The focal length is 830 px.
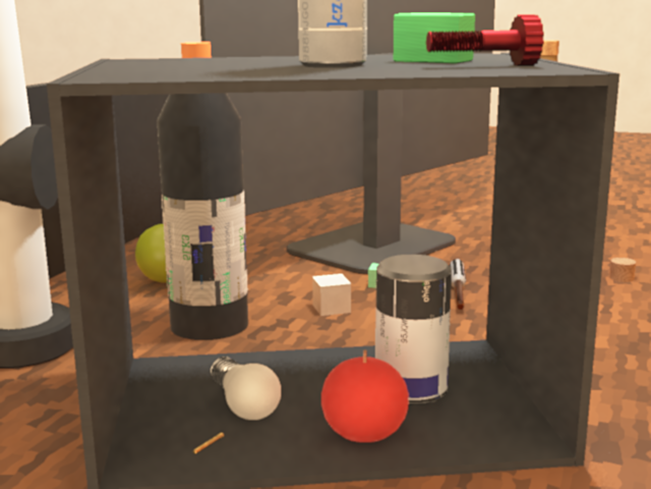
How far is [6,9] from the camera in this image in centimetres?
76.2

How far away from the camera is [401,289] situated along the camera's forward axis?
0.701 m

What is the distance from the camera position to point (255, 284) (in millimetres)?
1072

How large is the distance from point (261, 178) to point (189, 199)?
0.192m

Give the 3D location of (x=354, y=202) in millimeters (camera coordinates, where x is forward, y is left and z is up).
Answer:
(1504, -53, 77)

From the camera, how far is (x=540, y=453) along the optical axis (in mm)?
654

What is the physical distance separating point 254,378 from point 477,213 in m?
0.812

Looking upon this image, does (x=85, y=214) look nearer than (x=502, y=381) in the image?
Yes

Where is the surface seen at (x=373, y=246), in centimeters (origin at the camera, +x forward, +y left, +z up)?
(118.9, -6.9, -0.2)

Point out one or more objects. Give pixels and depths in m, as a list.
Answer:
- bulb (247, 387): 0.687 m
- can (415, 323): 0.707 m
- screwdriver (458, 281): 1.034 m
- bolt (515, 40): 0.624 m

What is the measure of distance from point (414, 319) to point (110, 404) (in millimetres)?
263

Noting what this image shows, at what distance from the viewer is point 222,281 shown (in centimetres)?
88.4

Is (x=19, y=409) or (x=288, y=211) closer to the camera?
(x=19, y=409)

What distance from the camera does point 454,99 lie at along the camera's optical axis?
130.5cm

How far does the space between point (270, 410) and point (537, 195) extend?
0.956 feet

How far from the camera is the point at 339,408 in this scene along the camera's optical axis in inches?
25.49

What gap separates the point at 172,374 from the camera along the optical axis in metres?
0.798

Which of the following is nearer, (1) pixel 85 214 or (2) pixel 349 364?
(1) pixel 85 214
